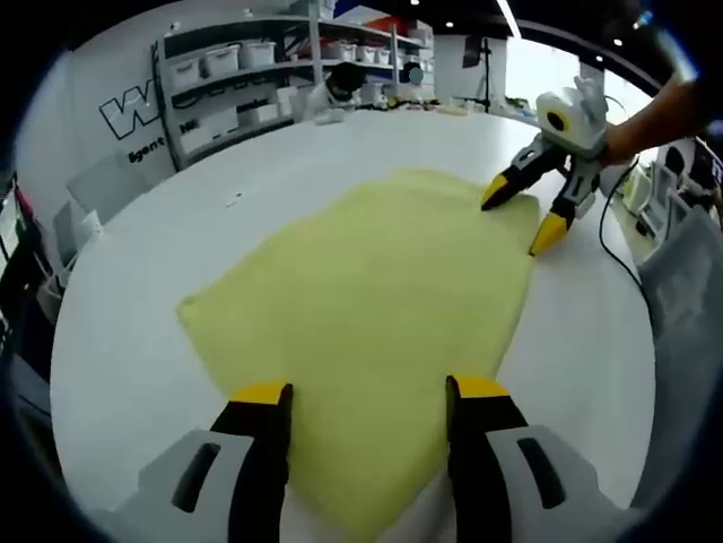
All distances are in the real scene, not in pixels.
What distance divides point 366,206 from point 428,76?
16.188 ft

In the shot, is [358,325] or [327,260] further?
[327,260]

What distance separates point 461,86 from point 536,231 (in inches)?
197.80

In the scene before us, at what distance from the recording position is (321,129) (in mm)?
713

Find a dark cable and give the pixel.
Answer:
(606, 241)

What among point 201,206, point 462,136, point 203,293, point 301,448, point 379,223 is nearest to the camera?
point 301,448

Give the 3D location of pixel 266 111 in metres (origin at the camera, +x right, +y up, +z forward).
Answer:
(-0.921, 1.467, 1.717)

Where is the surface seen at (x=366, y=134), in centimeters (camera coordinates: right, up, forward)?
(0.2, 37.7, 58.8)

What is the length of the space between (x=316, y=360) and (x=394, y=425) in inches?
2.33

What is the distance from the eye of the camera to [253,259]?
207 millimetres

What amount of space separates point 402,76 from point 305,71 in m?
1.800

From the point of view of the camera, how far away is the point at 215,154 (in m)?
0.693

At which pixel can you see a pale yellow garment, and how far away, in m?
(373,282), 0.179 m

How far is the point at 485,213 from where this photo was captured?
0.818 feet

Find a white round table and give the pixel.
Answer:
(134, 362)

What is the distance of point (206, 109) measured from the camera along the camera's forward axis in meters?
1.564

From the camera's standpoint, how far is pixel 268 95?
2.035 metres

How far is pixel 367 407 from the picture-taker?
4.45 inches

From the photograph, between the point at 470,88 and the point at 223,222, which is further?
the point at 470,88

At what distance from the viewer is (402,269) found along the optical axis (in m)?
0.187
